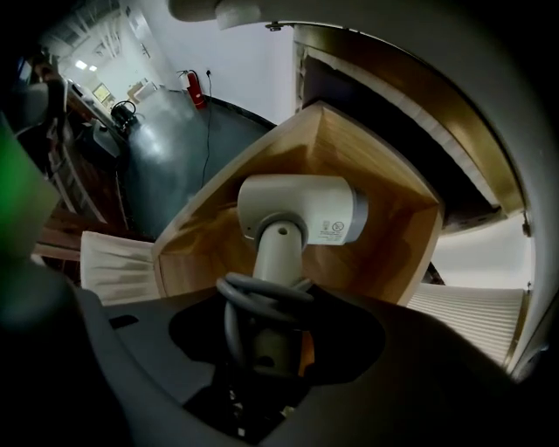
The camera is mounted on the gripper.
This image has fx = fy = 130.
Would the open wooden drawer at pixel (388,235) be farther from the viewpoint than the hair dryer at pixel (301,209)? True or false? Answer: True.
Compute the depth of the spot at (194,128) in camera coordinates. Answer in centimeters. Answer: The camera is 108.5 cm from the spot at (194,128).
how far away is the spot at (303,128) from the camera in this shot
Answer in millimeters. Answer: Roughly 151 mm from the viewpoint.
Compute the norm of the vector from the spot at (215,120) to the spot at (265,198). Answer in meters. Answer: Roughly 1.551 m.
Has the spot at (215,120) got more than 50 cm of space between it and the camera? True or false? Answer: True.
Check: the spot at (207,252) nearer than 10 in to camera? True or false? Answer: True.
